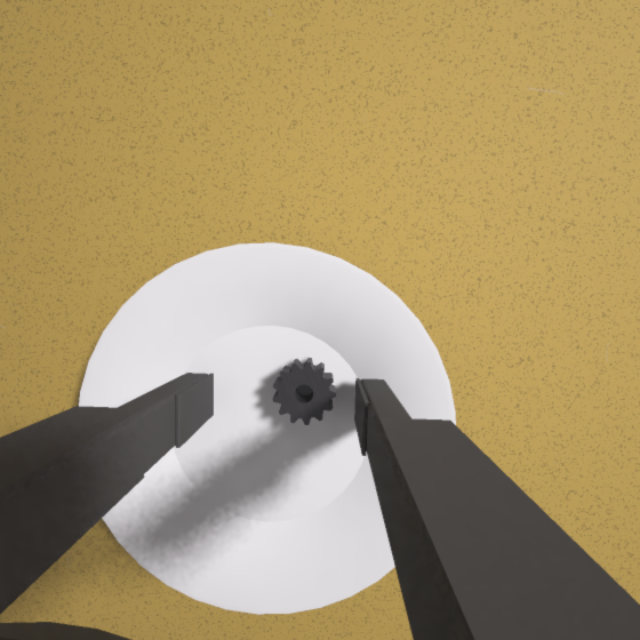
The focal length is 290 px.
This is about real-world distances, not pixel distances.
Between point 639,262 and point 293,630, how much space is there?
0.935 feet

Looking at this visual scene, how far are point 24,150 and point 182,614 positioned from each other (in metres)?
0.28

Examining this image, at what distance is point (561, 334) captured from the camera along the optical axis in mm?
161

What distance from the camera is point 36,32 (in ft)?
0.51

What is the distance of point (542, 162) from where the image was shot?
6.14 inches

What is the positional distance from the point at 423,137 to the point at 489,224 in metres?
0.06

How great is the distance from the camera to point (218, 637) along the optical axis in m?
0.17

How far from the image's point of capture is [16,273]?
0.16 metres

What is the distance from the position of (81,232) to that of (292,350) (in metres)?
0.13

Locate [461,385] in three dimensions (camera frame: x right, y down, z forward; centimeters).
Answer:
(7.9, 3.7, 16.3)

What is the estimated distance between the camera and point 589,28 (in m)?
0.15

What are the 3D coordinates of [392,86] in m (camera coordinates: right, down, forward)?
(0.038, -0.124, 0.155)

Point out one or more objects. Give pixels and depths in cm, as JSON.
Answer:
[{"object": "plate", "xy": [249, 466], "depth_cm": 16.3}, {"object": "gear", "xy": [302, 401], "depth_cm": 14.9}]

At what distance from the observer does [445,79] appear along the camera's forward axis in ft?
0.51

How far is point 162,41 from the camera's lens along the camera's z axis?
15.5 centimetres
